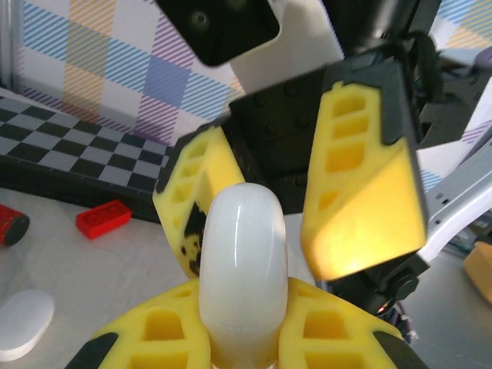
Prompt: Between saying the red brick at 104,217 is on the photo's right and saying it is on the photo's left, which is the mistake, the second or the first?
Response: The first

Prompt: If the red brick at 104,217 were pushed directly away from the centre of the photo, which way would it move in the image, left or right?
Response: Left

